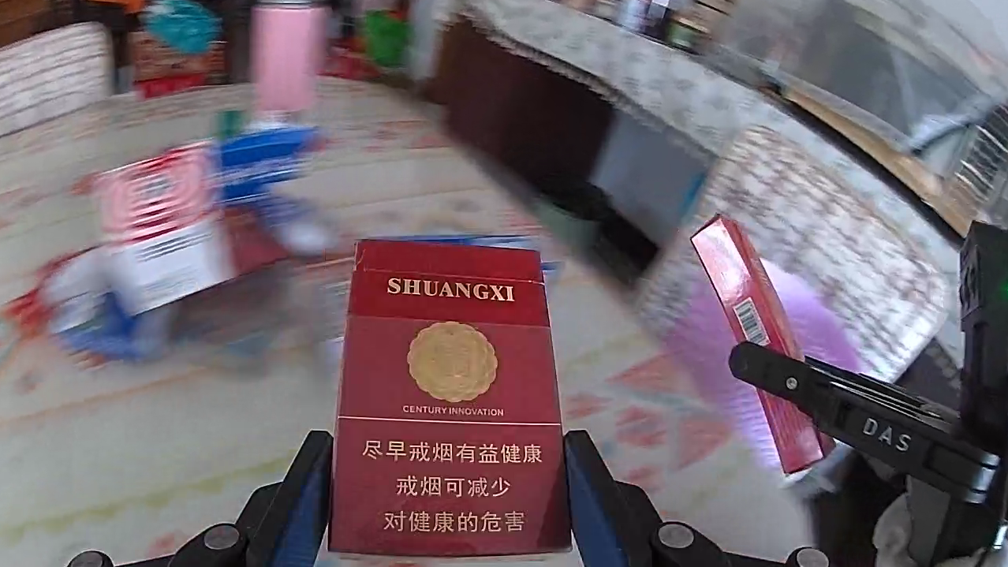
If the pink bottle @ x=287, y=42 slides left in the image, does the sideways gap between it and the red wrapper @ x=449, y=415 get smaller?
No.
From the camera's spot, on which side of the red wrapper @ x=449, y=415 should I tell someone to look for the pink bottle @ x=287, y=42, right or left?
Left.
